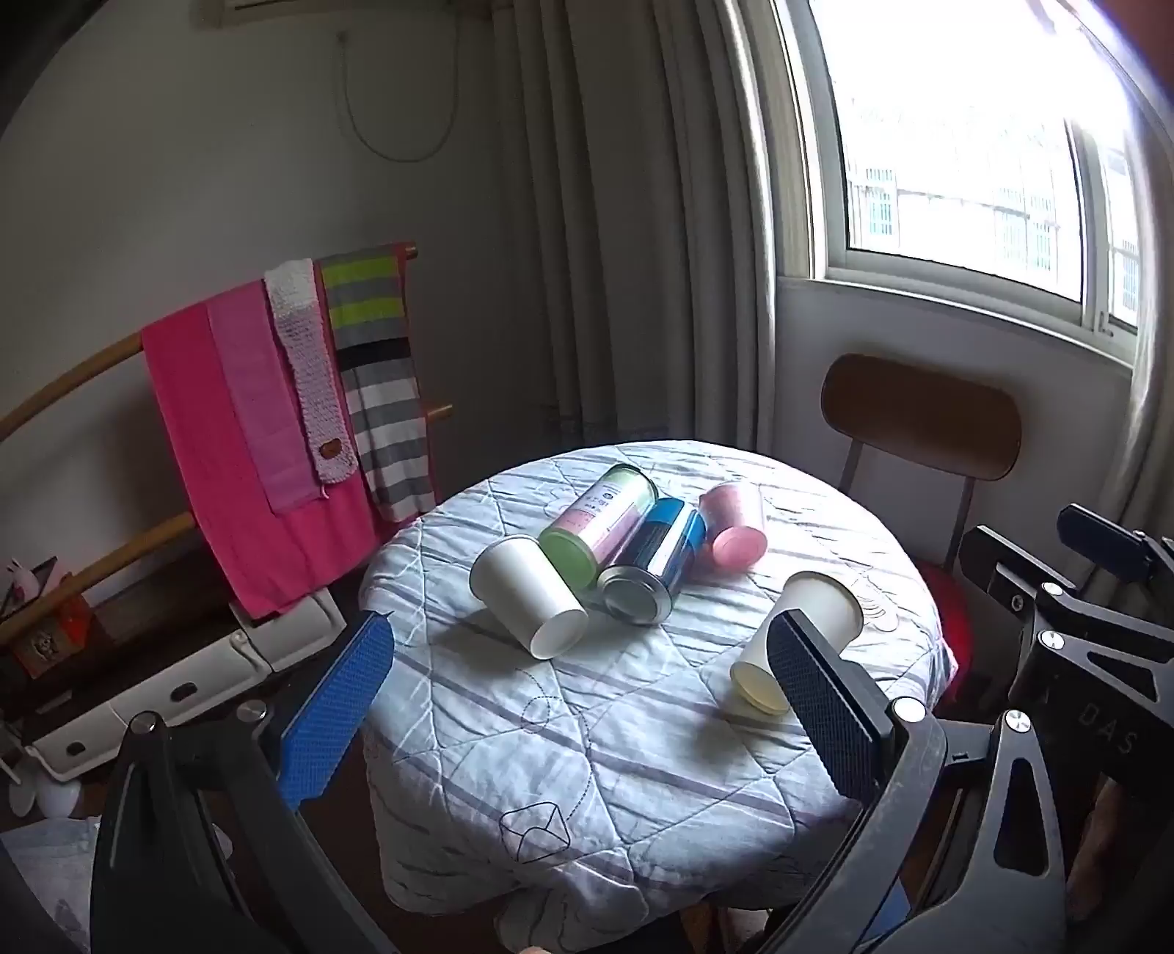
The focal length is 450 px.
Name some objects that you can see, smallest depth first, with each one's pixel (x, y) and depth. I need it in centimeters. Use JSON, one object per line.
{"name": "white paper cup", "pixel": [828, 603], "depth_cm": 26.8}
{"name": "blue metal can", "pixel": [641, 585], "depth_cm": 34.0}
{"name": "white paper cup", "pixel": [513, 576], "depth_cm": 34.8}
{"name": "green and pink can", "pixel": [582, 540], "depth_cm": 38.5}
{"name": "pink cup", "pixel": [732, 512], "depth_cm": 40.4}
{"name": "wooden chair", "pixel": [941, 421], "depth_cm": 66.1}
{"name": "pink towel", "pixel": [265, 406], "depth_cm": 88.9}
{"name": "gray curtain", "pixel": [633, 136], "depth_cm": 91.0}
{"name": "pink towel", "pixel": [270, 561], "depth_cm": 95.7}

